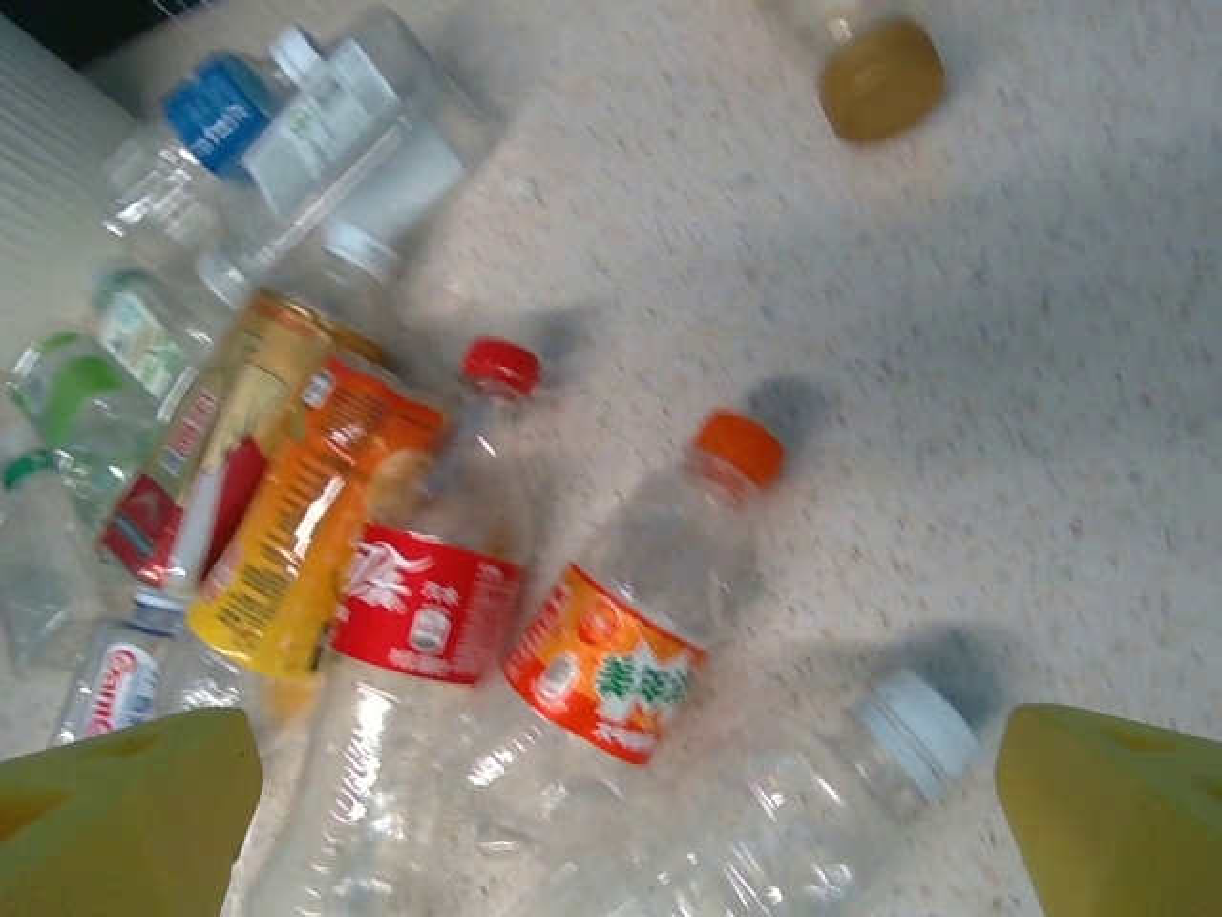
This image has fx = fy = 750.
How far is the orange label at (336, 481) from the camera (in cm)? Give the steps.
Actual span ≈ 12.3 cm
Opposite edges: (244, 664), (389, 377)
Apparent span = √((389 - 244)² + (664 - 377)²) = 322 px
Depth = focal length × actual span / apparent span = 750 × 12.3 / 322 = 28.6 cm
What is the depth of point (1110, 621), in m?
0.212
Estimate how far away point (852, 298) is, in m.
0.273
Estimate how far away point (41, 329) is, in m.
0.498
